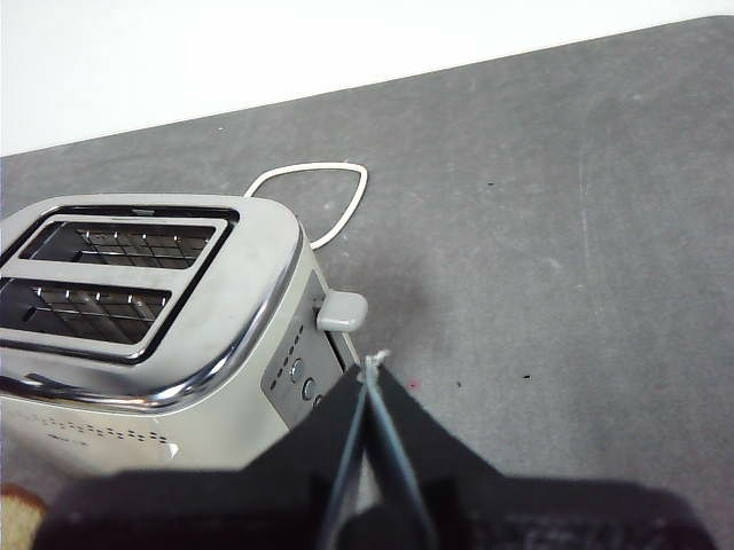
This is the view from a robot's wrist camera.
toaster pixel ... <247, 269>
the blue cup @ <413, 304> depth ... not in frame
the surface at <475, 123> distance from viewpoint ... 64.5 cm
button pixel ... <297, 370>
